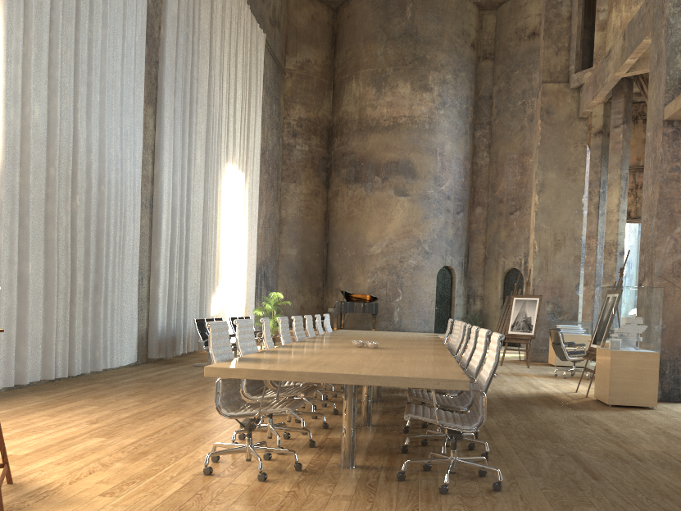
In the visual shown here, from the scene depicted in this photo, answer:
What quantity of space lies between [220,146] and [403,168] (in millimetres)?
8990

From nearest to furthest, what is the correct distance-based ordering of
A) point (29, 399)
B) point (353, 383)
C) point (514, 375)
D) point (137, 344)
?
point (353, 383) → point (29, 399) → point (137, 344) → point (514, 375)

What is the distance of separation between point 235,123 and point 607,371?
11.4 m

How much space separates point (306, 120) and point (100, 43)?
14992mm

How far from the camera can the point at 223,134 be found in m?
16.9

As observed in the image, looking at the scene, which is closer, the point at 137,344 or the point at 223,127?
the point at 137,344

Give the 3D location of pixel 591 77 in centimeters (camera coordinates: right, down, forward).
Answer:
(539, -379, 1614)

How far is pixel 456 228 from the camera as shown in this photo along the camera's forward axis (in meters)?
24.6

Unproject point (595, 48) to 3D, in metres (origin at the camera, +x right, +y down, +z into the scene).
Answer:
(5.61, -4.51, 16.58)

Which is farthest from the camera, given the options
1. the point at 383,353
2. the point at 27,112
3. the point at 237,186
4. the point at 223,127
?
the point at 237,186

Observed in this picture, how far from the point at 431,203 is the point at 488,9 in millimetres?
7337

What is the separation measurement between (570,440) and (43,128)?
275 inches

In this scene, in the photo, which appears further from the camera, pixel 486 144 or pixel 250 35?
pixel 486 144

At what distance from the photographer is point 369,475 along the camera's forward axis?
486 centimetres

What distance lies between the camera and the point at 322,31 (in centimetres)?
2588

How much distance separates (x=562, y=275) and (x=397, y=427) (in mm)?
11159

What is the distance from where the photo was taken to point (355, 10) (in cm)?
2524

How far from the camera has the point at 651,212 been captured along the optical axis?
10.4 metres

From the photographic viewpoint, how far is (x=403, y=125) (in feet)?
79.3

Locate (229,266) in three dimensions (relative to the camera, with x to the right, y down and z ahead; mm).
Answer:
(-2699, 286, 17573)

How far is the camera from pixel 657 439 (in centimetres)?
683

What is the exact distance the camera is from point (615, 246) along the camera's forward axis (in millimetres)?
16014
